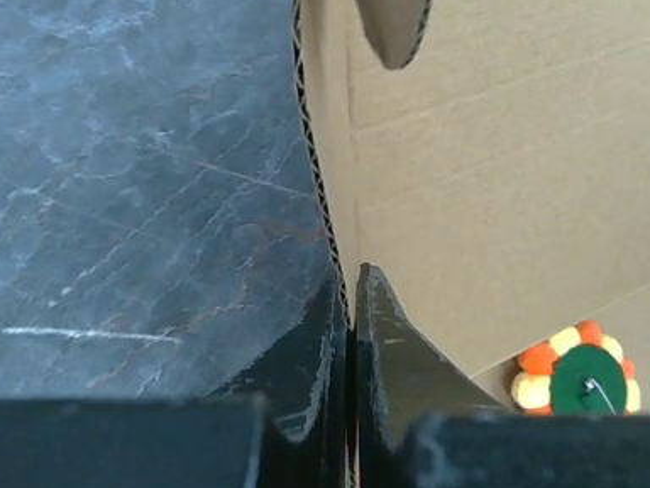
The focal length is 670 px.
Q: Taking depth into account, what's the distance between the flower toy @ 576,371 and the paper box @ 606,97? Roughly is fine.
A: Close to 5 in.
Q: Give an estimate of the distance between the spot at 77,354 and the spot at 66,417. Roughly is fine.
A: Best guess: 10 in.
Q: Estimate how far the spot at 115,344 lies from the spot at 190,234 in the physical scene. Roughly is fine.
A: Roughly 2 in.
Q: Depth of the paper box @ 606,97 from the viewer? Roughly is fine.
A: The paper box @ 606,97 sits about 7 in away.
